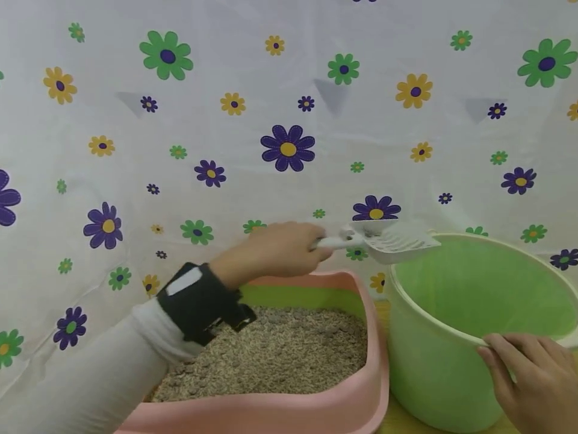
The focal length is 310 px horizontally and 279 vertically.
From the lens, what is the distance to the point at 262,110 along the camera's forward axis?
527 millimetres

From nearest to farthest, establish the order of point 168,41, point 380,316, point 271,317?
1. point 168,41
2. point 380,316
3. point 271,317

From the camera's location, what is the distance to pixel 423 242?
0.436m

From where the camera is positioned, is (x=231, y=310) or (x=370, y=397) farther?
(x=370, y=397)

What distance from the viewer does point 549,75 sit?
42.6cm

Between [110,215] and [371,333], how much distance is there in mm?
540

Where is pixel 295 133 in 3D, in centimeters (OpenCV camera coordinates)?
(1.3, -16.1, 53.7)

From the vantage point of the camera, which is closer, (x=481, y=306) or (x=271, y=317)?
(x=481, y=306)

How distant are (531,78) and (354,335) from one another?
23.35 inches

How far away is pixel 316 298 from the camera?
2.349 ft

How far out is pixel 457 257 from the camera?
0.523 m

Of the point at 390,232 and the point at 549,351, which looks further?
the point at 390,232

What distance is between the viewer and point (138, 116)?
569 millimetres

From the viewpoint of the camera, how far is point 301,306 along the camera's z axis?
0.716 meters

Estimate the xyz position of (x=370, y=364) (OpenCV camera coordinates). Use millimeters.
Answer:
(119, 237, 434)

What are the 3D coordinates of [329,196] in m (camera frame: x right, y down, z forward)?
(0.083, -0.046, 0.615)

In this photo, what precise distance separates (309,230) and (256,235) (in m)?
0.062

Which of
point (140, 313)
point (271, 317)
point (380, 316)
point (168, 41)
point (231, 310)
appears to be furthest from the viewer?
point (271, 317)

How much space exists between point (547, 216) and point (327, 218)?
44.4cm

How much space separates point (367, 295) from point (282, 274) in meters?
0.297

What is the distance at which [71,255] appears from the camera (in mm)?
563

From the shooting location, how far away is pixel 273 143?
0.552 metres

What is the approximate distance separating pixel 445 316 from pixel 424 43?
53.4 centimetres
